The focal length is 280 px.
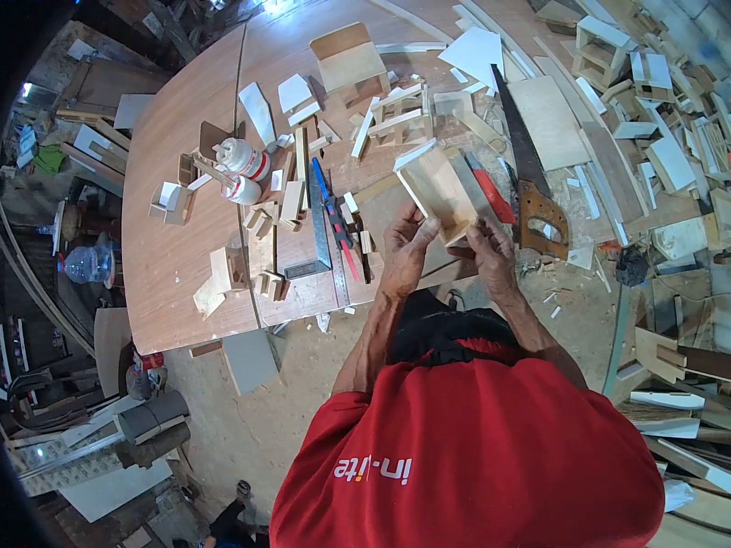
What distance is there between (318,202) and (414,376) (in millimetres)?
433

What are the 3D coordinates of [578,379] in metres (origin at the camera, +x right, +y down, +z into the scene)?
(0.308, 0.156, 0.303)

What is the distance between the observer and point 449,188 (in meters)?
0.348

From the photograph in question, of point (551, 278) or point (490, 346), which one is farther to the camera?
point (551, 278)

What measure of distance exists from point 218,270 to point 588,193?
861 mm

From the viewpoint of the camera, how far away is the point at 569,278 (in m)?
1.104

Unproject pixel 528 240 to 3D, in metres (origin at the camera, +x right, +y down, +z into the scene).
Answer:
(0.299, -0.065, 0.455)

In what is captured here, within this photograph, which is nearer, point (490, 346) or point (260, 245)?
point (490, 346)

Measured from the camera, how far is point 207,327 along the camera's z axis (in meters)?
0.710

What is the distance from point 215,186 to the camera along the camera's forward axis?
71.0cm

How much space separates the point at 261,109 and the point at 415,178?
58.5cm

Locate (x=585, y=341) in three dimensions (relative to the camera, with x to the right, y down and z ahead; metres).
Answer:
(1.114, 0.344, 1.084)

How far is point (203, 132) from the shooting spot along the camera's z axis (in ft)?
1.955

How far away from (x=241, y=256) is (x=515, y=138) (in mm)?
685

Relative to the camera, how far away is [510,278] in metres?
0.354

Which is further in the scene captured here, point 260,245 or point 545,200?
point 260,245

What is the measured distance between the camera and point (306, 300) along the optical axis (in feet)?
2.011

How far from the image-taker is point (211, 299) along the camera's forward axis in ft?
2.271

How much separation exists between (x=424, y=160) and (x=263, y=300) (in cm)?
49.8

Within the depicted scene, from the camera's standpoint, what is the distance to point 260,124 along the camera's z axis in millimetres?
654

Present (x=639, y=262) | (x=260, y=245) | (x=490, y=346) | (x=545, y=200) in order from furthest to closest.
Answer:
(x=639, y=262) > (x=260, y=245) > (x=545, y=200) > (x=490, y=346)

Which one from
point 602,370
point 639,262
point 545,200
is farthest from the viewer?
point 602,370

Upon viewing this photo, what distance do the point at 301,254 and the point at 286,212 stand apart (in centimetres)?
10.2
